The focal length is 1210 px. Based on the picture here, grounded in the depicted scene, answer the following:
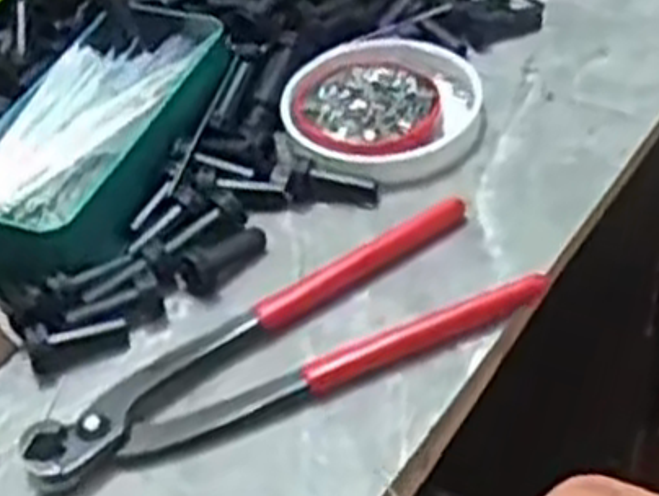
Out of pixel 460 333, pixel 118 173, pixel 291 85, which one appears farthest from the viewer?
pixel 291 85

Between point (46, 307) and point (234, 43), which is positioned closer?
point (46, 307)

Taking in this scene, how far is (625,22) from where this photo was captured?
622 mm

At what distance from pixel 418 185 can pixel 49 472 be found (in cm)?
20.5

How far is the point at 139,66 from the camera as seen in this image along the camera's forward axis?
56.9cm

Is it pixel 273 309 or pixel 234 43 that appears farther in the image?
pixel 234 43

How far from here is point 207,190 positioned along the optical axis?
518mm

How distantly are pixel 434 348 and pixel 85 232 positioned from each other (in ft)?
0.50

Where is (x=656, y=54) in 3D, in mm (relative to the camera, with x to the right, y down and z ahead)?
(161, -95, 593)

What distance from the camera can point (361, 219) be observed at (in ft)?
1.72

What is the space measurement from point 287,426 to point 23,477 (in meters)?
0.10

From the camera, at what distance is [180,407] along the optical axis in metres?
0.44

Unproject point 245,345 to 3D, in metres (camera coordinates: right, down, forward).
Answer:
(-0.032, 0.037, 0.462)

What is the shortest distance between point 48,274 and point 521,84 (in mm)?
248

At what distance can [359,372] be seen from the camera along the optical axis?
0.45 m

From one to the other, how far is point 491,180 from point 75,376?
0.19 metres

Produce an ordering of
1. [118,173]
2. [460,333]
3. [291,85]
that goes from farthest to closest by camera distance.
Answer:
[291,85]
[118,173]
[460,333]

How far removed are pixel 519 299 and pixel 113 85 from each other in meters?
0.22

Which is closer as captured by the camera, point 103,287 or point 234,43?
point 103,287

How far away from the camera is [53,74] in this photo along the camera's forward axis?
0.57 metres

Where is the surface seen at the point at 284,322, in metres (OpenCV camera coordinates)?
(-0.017, 0.029, 0.471)

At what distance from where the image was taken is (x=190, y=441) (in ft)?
1.42

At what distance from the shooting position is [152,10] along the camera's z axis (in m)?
0.60
